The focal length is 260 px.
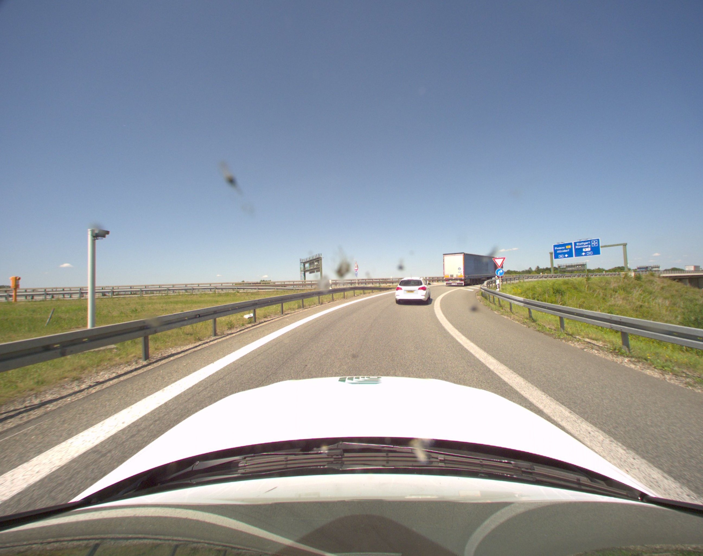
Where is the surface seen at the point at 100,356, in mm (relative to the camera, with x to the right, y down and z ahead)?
(-4848, 1491, 4985)

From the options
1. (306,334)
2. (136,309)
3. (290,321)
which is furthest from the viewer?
(136,309)

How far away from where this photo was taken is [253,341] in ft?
19.5

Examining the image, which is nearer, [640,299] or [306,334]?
[306,334]

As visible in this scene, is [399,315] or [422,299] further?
[422,299]

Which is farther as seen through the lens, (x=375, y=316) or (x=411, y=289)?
(x=411, y=289)

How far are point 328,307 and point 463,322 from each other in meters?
6.09

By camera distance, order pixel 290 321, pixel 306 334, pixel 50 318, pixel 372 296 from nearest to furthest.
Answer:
pixel 306 334 → pixel 290 321 → pixel 50 318 → pixel 372 296

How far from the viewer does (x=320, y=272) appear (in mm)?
78306

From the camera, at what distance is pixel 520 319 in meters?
9.15

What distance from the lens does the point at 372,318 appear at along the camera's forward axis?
9.43 meters

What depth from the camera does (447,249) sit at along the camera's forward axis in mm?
32041

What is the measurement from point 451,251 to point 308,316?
25.6 m

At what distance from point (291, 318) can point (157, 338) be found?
376 cm

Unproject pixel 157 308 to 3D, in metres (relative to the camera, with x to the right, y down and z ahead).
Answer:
(-9.74, 1.56, 12.87)

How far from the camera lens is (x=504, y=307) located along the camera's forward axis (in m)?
12.7

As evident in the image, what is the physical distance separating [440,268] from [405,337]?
1090 inches

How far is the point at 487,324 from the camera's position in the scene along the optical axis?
8349 mm

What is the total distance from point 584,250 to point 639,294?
25826mm

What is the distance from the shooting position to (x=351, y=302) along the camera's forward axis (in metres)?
14.4

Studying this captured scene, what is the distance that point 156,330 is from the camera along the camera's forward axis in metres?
4.95

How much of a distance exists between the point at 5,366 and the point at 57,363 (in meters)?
2.22

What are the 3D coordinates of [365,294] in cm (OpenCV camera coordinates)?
(71, 138, 2042)
